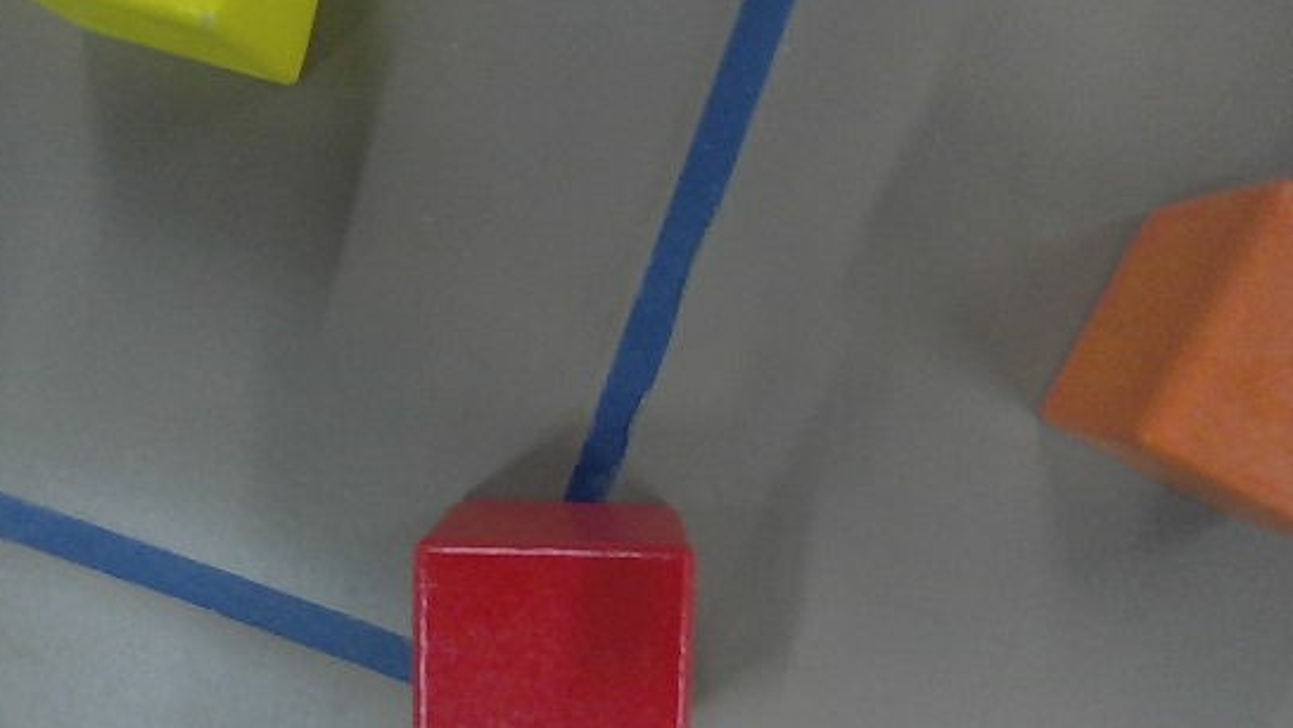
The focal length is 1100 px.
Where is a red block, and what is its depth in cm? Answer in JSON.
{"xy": [553, 608], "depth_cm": 19.1}
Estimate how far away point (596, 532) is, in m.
0.203
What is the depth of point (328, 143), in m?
0.229
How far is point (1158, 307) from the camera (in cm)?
19.8
